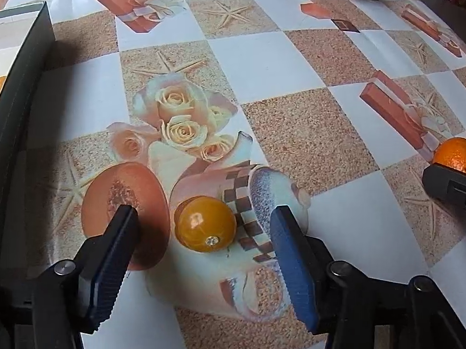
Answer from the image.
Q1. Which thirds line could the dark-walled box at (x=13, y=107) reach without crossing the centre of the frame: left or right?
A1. left

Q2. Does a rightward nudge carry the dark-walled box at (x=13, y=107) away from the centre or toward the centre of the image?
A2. toward the centre

